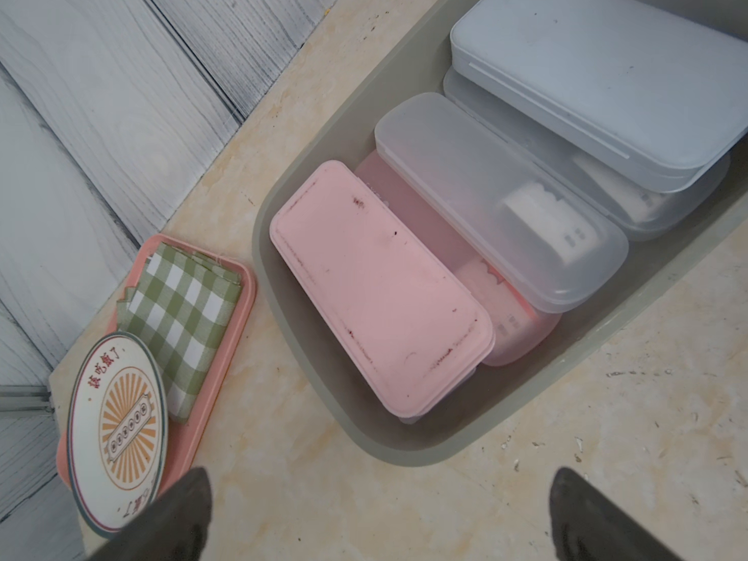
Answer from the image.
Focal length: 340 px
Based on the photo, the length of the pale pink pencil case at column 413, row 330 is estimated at 195 mm.
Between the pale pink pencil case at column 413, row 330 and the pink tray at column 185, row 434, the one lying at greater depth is the pink tray.
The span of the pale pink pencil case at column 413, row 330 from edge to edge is 89 mm.
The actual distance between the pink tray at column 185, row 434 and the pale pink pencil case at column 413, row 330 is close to 273 mm.
